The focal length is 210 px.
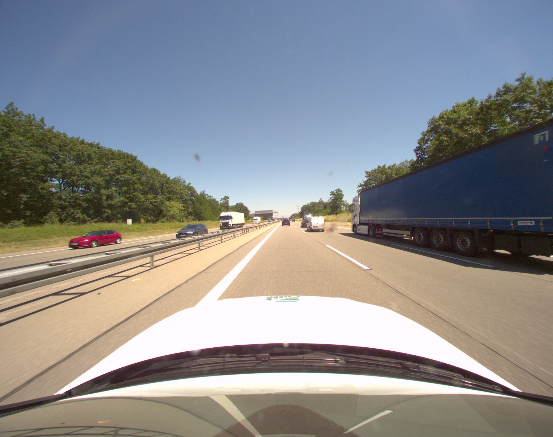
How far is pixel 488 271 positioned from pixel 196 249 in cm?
1154

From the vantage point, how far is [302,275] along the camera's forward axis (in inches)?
221

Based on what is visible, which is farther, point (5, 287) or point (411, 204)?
point (411, 204)

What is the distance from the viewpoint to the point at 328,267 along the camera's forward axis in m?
6.52

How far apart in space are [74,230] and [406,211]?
35.7 metres

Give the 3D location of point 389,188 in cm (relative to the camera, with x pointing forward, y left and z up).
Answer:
(1355, -717, 187)

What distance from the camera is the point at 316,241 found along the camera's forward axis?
14.2m

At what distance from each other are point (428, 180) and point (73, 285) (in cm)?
1361

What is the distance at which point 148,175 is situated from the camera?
57.7 m

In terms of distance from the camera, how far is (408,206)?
11.5 m

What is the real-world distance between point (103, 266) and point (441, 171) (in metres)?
12.4

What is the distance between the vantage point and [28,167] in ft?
97.4

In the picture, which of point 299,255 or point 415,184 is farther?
point 415,184

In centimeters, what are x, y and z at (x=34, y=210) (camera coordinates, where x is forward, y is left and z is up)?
(3357, 3988, 117)

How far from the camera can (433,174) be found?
965 centimetres

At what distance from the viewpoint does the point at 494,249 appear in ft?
22.8

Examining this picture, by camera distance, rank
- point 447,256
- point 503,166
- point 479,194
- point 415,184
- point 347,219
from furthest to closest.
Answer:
point 347,219 → point 415,184 → point 447,256 → point 479,194 → point 503,166

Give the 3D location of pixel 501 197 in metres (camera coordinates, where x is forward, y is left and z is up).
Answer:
(6.61, -7.05, 0.62)

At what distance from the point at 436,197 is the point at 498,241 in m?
3.13

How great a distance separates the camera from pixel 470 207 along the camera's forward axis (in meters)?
7.73

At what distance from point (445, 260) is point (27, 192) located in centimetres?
5916

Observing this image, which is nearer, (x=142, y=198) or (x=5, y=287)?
(x=5, y=287)

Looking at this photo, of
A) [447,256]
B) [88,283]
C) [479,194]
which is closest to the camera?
[88,283]
